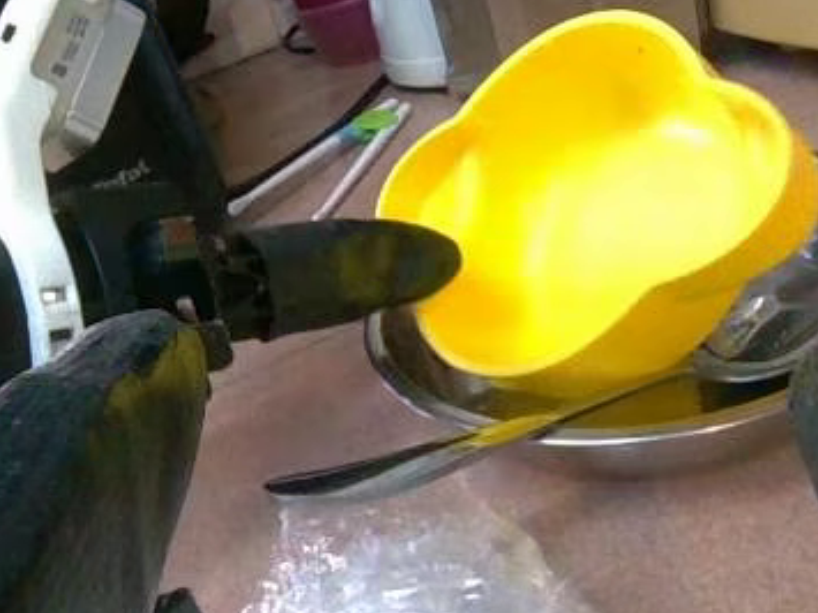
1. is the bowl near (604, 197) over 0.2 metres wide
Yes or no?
No.
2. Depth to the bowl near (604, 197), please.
Around 10.7 inches.
